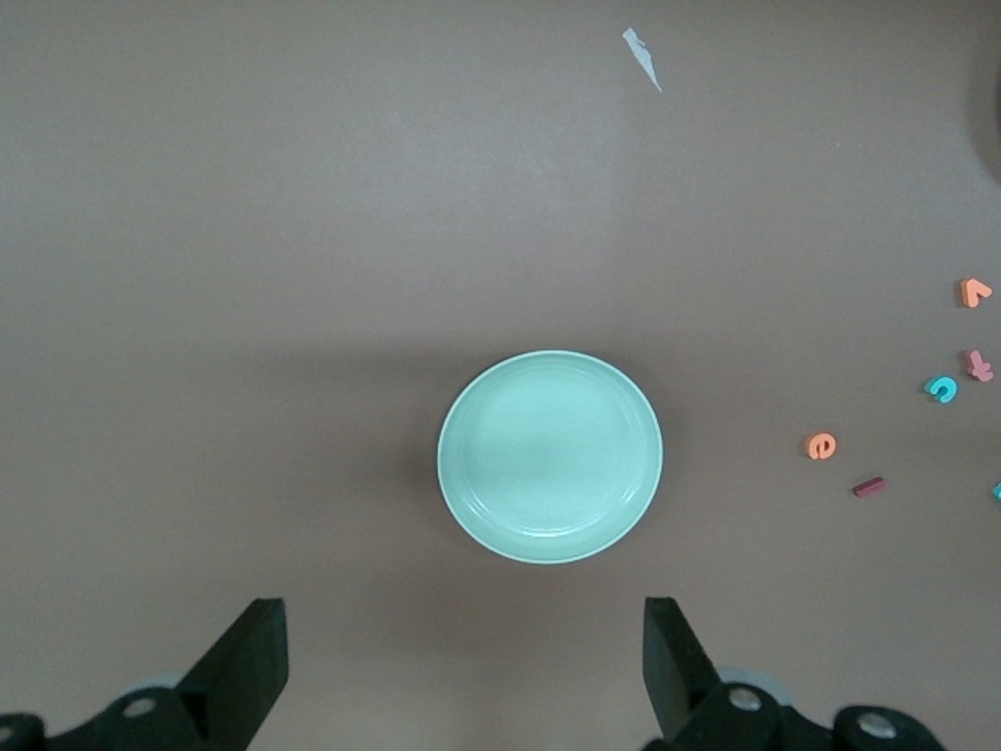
30 centimetres: is the green plate located at [551, 449] wider than that? True or false?
False.
